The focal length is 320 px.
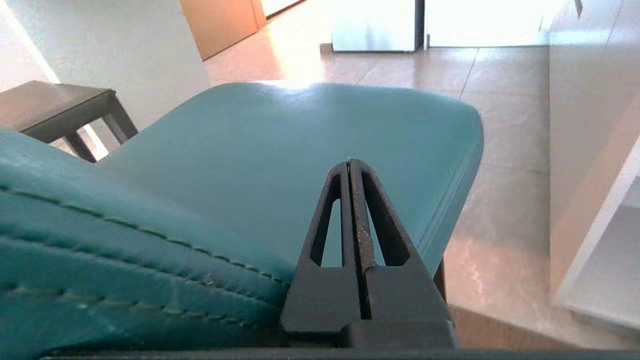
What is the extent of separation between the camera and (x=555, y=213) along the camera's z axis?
34.76 inches

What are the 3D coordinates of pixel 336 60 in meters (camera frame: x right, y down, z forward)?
(0.107, -0.896, 2.357)

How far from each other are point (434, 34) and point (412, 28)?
162 millimetres

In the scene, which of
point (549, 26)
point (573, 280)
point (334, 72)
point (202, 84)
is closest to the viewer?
point (573, 280)

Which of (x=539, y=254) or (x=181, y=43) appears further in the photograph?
(x=181, y=43)

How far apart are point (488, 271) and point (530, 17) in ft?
5.357

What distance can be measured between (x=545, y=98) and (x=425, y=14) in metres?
0.991

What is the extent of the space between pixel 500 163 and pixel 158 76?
1271 mm

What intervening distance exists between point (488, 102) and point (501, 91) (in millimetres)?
138

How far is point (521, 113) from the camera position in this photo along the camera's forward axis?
1383mm

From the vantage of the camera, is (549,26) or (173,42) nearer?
(173,42)

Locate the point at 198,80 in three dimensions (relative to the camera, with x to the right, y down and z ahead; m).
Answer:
(-0.485, -0.399, 1.253)

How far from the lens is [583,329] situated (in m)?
0.680

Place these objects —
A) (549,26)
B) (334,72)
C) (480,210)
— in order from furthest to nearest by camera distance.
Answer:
(334,72) → (549,26) → (480,210)

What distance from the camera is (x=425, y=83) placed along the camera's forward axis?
179.3 cm

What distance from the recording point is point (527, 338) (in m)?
0.689

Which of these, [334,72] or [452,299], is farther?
[334,72]

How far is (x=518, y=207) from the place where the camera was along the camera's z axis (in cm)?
98.0

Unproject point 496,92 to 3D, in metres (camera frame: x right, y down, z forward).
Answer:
(0.867, -0.446, 1.573)

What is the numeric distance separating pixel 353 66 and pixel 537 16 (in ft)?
3.533

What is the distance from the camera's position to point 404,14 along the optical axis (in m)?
2.158

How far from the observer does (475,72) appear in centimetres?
178.7

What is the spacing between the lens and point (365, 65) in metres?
2.180
